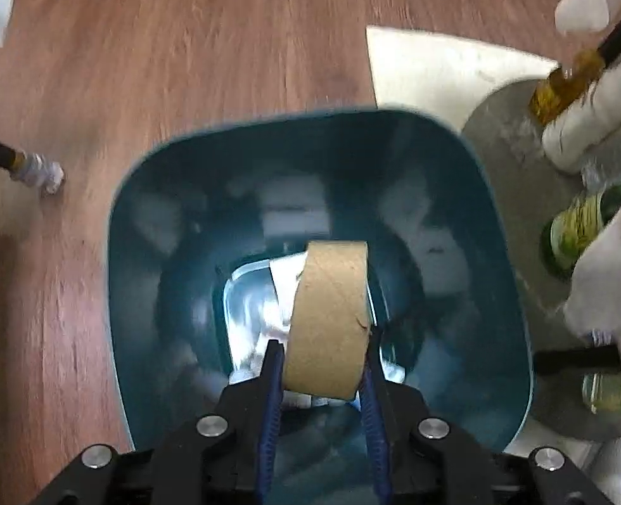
**How far is it from the wood floor at pixel <198, 25> over to the teal trash bin at pixel <470, 209> (inches)? Format: JSON**
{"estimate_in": 22.9}

**I'm checking: the brown cardboard tape core at pixel <327, 320> further than 3 in from the camera? Format: JSON**
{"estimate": true}

**How far from the camera would you say the wood floor at pixel <198, 25> is (inches)? Format: JSON**
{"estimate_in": 22.6}

**So which is further, the spot at pixel <18, 57> or the teal trash bin at pixel <470, 209>? Format: JSON**
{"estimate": "spot at pixel <18, 57>"}

**quick q: the spot at pixel <502, 303> under 16 in from the cam? Format: JSON**
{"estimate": true}

**Depth of the spot at pixel <557, 366> from the viewer (inches)? Format: JSON**
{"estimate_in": 12.3}

